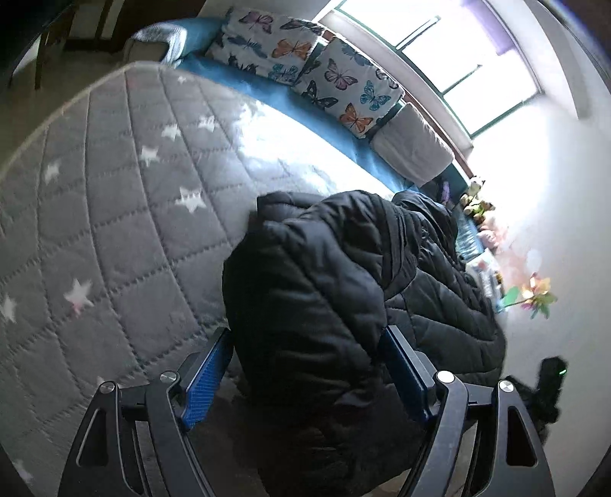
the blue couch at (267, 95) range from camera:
40.7 inches
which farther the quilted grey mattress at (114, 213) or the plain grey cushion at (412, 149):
the plain grey cushion
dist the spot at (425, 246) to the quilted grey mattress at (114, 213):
12.4 inches
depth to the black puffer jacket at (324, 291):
4.6 inches
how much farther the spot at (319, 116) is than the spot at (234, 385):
43.3 inches
